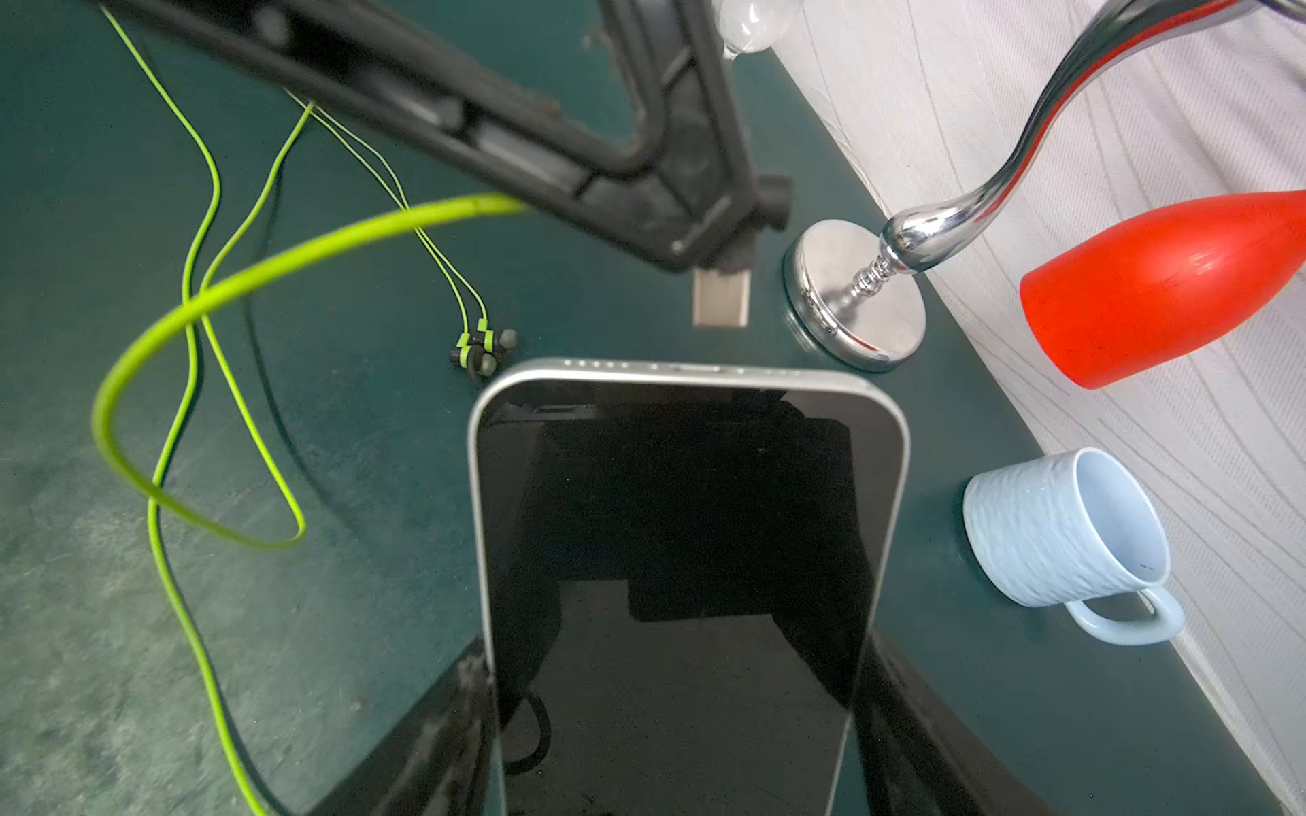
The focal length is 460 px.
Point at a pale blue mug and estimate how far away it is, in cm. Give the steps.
Position in the image: (1063, 525)
Endpoints: (1049, 455), (1088, 633)
Size in pixels = sqrt((1088 - 1049)^2 + (633 - 455)^2) = 182 px
True size ≈ 13.5 cm
Depth = focal length * true size / size in pixels = 460 * 13.5 / 182 = 34.1 cm
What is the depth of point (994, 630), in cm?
36.2
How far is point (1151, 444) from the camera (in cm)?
43.6
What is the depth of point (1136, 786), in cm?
35.3
